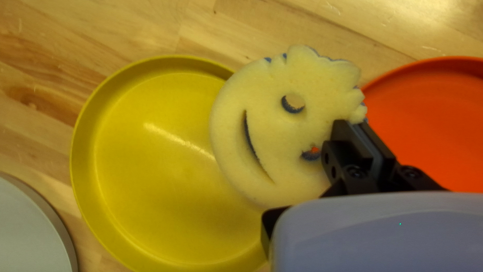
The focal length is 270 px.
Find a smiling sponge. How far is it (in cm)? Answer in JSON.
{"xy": [267, 136], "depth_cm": 16.6}
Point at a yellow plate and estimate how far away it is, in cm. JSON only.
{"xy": [146, 166], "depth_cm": 30.3}
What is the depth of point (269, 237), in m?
0.093
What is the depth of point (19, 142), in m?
0.317
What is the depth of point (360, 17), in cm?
25.3
